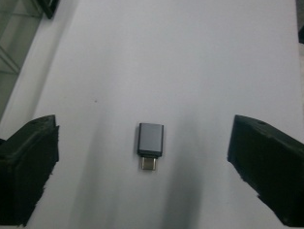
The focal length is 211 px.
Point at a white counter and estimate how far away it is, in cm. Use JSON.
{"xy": [191, 54], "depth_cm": 14.8}
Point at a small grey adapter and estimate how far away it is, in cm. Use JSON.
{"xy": [150, 144], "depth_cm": 12.1}
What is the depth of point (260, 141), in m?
0.076
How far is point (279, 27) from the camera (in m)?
0.155
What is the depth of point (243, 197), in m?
0.120
